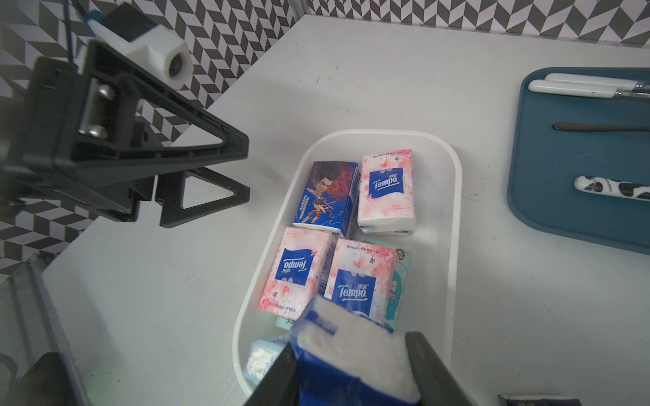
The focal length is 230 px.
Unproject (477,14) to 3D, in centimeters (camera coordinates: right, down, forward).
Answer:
(23.1, -29.5, 36.7)

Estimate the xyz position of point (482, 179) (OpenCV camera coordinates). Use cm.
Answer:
(16.5, -3.1, 25.3)

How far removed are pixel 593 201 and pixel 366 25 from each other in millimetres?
443

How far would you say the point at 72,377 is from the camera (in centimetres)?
27.2

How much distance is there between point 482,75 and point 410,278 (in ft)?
0.940

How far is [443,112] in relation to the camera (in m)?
0.305

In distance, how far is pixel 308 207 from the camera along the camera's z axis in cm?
23.0

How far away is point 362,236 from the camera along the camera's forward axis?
24.3cm

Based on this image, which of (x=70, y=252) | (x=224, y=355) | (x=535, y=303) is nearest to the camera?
(x=535, y=303)

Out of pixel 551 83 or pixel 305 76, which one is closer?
pixel 551 83

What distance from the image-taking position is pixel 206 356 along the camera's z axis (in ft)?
0.800

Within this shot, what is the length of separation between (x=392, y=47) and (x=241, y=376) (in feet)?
1.549

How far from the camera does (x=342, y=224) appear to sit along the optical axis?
0.216m

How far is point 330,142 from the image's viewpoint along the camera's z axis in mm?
263

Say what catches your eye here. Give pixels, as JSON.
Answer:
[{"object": "blue packet", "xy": [327, 383]}]

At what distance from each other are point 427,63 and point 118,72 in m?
0.380

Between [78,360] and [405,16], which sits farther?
[405,16]

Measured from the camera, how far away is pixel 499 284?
0.683 ft
